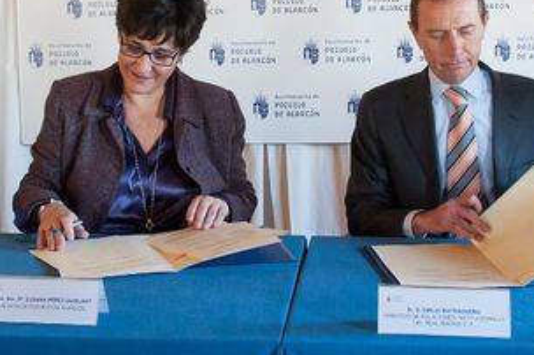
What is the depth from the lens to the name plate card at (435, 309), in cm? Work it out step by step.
Edges: (376, 310), (511, 314)
Actual size parallel to the image plane: about 24.1 cm
Size in pixels = sqrt((511 - 376)^2 + (314 - 310)^2) = 135 px
Focal length: about 930 px
Distance from the camera = focal length * actual size / size in pixels = 930 * 24.1 / 135 = 166.0 cm
